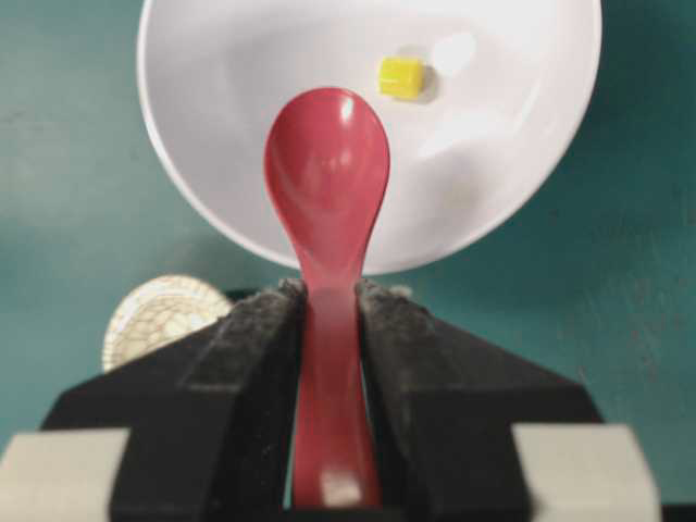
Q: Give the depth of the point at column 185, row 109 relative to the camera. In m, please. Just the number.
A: 0.258
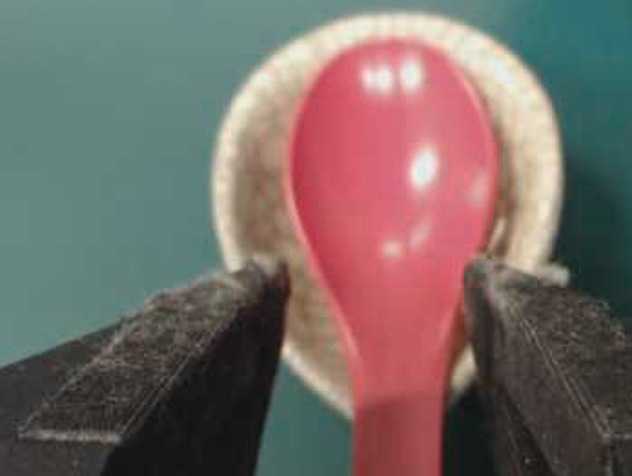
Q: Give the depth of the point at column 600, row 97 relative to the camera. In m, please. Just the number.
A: 0.255
